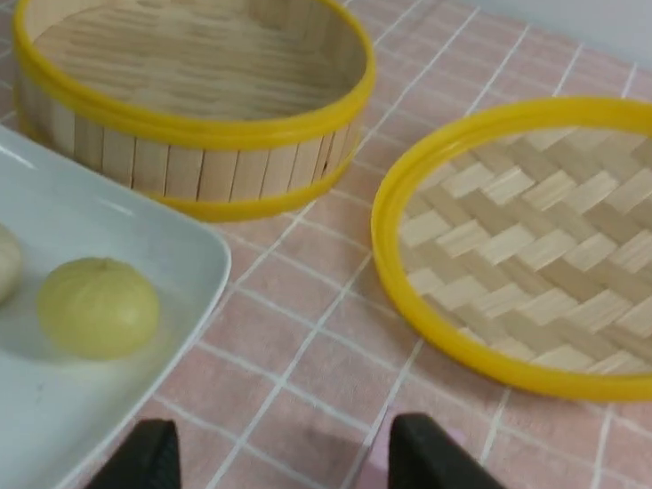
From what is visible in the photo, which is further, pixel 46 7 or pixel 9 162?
pixel 46 7

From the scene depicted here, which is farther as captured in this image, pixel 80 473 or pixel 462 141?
pixel 462 141

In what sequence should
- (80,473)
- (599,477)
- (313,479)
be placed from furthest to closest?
(599,477), (313,479), (80,473)

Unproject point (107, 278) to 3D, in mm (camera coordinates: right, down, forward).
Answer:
(-97, 15, 349)

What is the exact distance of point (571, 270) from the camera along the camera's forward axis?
465 millimetres

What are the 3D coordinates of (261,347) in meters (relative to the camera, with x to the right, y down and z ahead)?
(-0.032, 0.051, 0.399)

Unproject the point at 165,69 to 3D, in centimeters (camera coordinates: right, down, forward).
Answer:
(-10.5, -11.5, 52.5)

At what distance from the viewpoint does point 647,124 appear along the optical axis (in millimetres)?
512

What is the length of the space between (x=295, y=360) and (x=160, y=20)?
0.296m

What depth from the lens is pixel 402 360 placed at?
1.356 ft

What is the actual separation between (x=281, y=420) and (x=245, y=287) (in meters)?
0.084

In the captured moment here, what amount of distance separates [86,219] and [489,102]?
1.117 feet

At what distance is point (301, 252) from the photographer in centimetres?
46.0

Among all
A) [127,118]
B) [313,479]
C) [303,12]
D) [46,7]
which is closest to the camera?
[313,479]

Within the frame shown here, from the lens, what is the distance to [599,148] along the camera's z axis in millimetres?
513

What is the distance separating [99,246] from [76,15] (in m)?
0.200

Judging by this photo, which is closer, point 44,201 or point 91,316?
point 91,316

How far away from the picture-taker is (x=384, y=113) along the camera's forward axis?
23.48 inches

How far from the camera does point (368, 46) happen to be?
0.527 m

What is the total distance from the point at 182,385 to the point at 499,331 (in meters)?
0.169

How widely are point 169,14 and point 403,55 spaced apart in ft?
0.646

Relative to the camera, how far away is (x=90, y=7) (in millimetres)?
545

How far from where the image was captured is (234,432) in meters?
0.358
